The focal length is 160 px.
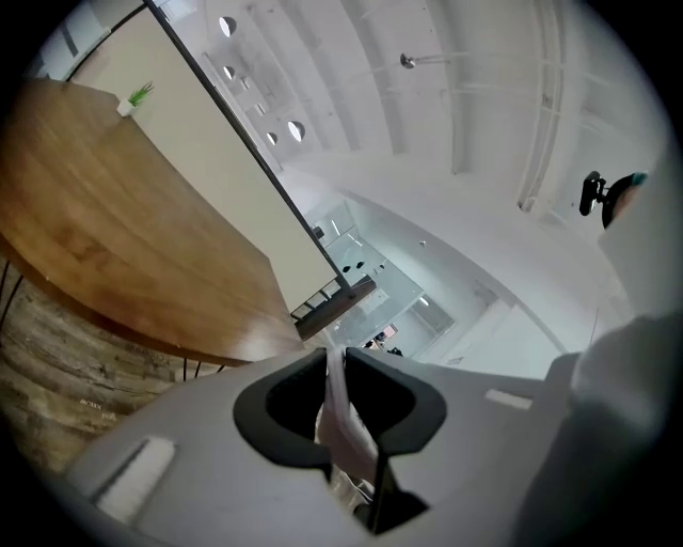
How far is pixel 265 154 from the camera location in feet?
16.568

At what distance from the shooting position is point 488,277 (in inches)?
51.32

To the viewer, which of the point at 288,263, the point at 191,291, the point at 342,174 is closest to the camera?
the point at 191,291

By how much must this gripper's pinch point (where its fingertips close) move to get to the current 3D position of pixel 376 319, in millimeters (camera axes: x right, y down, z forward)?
(775, 1026, 3380)

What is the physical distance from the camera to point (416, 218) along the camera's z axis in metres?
1.987

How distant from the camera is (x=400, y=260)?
3.989 metres

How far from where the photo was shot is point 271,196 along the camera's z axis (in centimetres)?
63.8

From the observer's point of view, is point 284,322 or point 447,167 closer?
point 284,322

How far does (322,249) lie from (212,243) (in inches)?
26.16

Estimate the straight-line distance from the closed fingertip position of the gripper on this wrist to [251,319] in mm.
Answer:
329

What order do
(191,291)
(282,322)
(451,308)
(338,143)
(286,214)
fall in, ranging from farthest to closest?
1. (338,143)
2. (451,308)
3. (286,214)
4. (282,322)
5. (191,291)

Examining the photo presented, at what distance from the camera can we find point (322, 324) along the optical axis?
5.780 feet

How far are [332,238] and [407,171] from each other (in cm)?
263.3

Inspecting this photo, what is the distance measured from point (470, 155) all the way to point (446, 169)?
1.561 ft

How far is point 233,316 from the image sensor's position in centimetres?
29.5

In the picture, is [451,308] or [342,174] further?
[342,174]

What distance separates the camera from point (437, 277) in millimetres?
3445

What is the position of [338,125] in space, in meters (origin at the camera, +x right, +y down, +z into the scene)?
(-0.066, -3.923, 3.437)

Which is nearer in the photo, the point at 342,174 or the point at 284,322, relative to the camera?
the point at 284,322

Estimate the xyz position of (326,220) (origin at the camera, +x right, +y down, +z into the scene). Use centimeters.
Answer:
(-40.1, -135.0, 410.5)

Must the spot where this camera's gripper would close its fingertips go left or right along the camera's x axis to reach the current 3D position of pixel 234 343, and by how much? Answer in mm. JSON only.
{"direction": "left", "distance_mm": 202}

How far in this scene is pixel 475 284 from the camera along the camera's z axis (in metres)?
3.014

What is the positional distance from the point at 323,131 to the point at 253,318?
578.8 cm

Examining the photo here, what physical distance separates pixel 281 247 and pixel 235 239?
11.16 inches

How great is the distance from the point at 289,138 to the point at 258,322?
22.633ft

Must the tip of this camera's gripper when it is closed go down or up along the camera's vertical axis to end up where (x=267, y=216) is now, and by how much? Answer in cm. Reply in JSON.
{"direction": "up", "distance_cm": 30.8}

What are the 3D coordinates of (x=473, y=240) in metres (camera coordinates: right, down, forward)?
(1.480, -0.349, 1.497)
